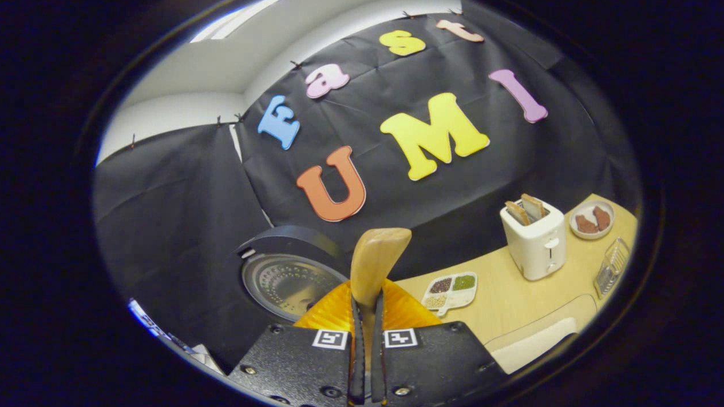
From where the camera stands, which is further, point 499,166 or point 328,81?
point 328,81

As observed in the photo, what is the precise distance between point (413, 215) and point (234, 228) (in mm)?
798

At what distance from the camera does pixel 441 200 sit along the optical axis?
24.49 inches

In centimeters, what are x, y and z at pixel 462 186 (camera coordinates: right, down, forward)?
(35.8, -7.2, 58.8)

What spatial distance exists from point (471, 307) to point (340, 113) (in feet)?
2.96

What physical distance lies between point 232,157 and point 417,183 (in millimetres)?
984

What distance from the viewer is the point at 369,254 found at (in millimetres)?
95

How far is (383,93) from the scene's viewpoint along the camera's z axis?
629 mm

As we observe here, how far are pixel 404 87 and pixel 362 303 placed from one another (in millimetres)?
807

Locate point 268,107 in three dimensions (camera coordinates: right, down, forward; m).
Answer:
(-0.529, -0.614, 0.801)

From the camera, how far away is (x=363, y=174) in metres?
0.71

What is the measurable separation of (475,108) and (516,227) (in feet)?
1.71

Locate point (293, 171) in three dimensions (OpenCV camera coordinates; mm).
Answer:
(-317, -169, 806)

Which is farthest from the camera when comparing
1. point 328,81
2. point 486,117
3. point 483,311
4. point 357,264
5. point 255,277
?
point 328,81

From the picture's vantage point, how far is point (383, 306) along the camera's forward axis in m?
0.09

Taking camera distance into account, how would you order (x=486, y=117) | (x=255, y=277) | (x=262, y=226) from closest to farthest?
1. (x=255, y=277)
2. (x=486, y=117)
3. (x=262, y=226)

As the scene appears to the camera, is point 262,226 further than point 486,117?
Yes

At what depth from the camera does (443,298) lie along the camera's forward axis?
0.42m

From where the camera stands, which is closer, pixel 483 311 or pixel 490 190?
pixel 483 311

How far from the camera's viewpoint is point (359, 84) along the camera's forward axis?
648 mm

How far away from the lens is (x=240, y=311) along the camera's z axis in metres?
0.54

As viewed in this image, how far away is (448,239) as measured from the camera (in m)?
0.63

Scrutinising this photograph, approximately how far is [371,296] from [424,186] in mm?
600
